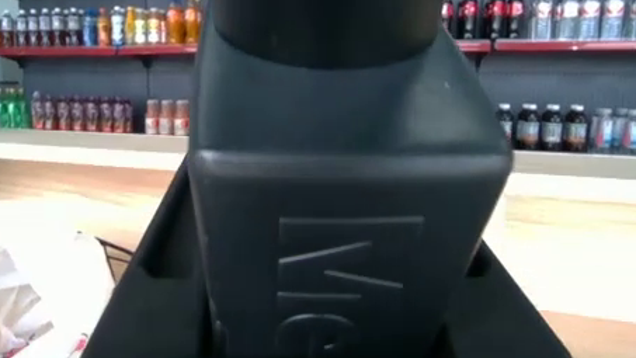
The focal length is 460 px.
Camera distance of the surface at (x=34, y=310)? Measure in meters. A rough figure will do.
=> That's 0.46 meters.
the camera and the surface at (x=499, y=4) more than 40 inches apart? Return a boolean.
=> True
